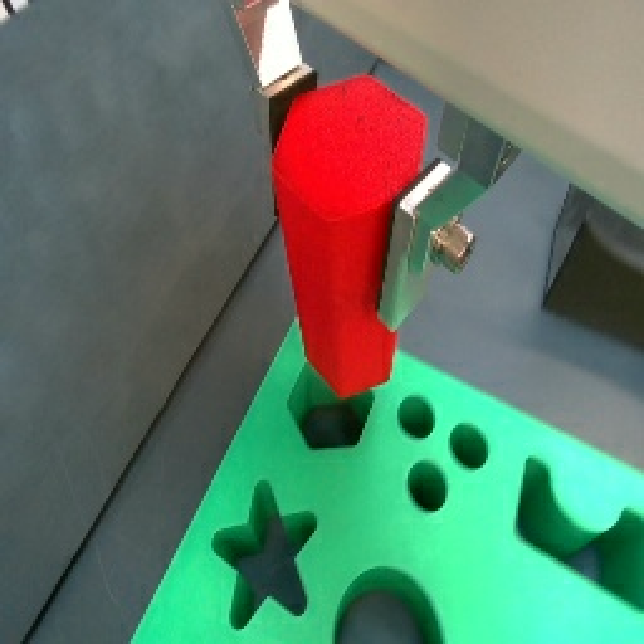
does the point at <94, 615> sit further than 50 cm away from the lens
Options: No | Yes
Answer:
No
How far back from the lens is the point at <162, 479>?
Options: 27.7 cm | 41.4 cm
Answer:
27.7 cm
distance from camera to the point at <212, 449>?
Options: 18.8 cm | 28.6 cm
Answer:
28.6 cm
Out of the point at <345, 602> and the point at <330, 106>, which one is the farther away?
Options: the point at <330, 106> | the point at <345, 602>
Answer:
the point at <345, 602>
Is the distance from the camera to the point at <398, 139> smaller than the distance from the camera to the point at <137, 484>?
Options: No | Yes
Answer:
Yes
